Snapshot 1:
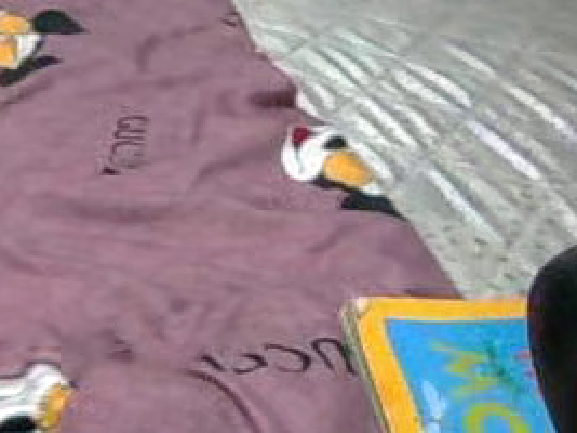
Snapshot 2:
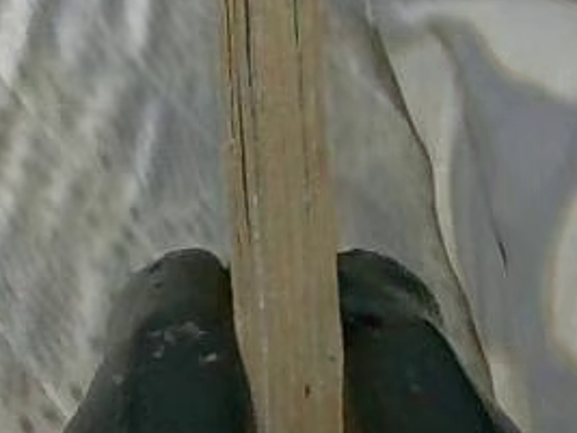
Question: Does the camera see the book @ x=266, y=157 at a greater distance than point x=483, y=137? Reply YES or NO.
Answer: NO

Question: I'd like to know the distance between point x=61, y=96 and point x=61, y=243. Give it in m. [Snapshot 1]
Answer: Best guess: 0.214 metres.

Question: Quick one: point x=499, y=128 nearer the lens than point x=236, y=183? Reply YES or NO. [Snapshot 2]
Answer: NO

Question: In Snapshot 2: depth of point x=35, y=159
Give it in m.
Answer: It's 0.443 metres away.

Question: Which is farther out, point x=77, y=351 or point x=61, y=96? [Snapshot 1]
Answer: That's point x=61, y=96.

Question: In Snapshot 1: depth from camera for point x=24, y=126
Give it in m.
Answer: 0.641 metres, roughly.

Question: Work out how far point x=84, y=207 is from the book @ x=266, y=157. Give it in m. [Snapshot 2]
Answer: Somewhere around 0.381 metres.

